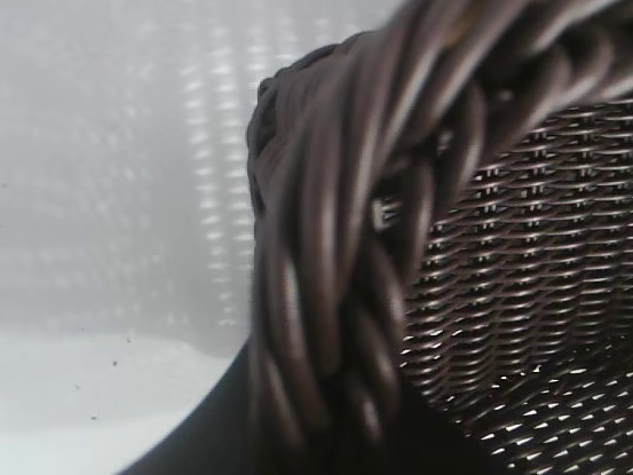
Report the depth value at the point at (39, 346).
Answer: 0.20 m
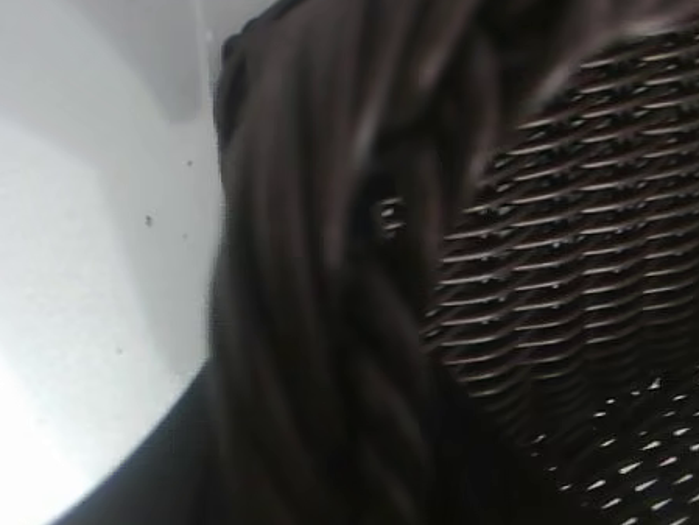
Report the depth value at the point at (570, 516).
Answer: 0.08 m
